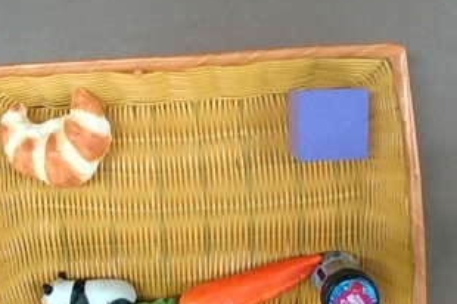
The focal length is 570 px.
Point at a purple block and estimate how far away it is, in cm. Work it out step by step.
Location: (328, 120)
Endpoints: (328, 89), (328, 160)
Span in the image = 160 - 89 = 71 px
Physical span: about 6.0 cm
Depth = focal length * physical span / span in the image = 570 * 6.0 / 71 = 48.2 cm
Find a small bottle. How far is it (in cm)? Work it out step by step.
Location: (350, 297)
Endpoints: (321, 300), (367, 277)
Span in the image = sqrt((367 - 321)^2 + (300 - 277)^2) = 51 px
Physical span: about 4.3 cm
Depth = focal length * physical span / span in the image = 570 * 4.3 / 51 = 48.1 cm
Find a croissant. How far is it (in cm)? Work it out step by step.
Location: (59, 149)
Endpoints: (6, 155), (110, 128)
Span in the image = sqrt((110 - 6)^2 + (155 - 128)^2) = 107 px
Physical span: about 9.7 cm
Depth = focal length * physical span / span in the image = 570 * 9.7 / 107 = 51.7 cm
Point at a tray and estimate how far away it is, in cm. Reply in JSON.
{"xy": [199, 197], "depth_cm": 55.8}
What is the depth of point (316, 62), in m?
0.499
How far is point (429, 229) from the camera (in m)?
0.567
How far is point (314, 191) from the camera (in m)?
0.556
